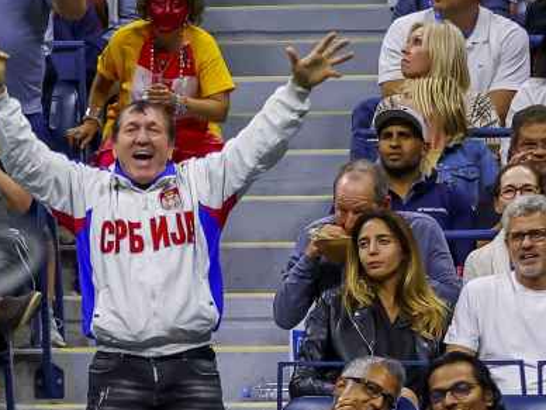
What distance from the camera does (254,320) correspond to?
805 inches

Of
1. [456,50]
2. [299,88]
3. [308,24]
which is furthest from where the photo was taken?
[308,24]

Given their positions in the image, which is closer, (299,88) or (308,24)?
(299,88)

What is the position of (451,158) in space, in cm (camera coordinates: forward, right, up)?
(1881, 72, 19)

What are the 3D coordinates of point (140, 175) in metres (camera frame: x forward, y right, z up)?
(15.95, -0.46, 0.10)

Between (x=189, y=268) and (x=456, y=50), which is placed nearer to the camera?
(x=189, y=268)

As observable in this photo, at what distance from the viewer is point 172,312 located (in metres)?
15.6

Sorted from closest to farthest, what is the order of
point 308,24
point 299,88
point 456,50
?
point 299,88, point 456,50, point 308,24

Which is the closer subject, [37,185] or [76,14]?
[37,185]

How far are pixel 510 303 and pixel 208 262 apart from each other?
1.27m

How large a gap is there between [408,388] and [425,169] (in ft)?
8.18

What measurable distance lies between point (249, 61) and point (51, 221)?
4.19 m

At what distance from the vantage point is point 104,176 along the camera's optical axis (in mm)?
16100

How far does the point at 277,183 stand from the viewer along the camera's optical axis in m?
22.1

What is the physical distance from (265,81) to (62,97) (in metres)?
2.67

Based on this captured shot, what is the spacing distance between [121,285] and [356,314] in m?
0.97

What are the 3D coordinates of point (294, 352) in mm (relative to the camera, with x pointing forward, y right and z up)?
(17427, 82, -553)

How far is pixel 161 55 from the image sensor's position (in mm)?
19596

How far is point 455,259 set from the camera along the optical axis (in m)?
18.5

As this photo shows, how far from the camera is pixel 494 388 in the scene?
15.2 metres

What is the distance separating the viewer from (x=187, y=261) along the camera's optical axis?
15.8 meters

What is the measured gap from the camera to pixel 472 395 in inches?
593

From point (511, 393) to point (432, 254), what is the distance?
2.56ft
